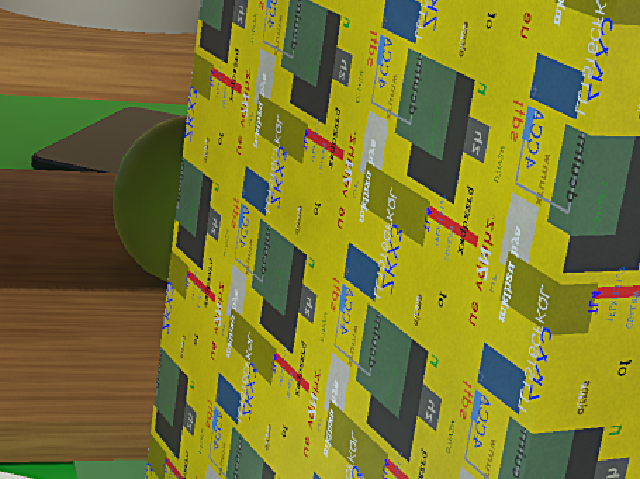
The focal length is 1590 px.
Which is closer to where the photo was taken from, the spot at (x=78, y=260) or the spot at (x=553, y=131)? The spot at (x=553, y=131).
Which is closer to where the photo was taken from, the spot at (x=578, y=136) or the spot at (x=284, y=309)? The spot at (x=578, y=136).
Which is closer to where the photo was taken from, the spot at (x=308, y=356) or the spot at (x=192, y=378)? The spot at (x=308, y=356).
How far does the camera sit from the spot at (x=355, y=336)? ~405 millimetres.
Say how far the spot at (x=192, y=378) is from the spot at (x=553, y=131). ~205 millimetres.
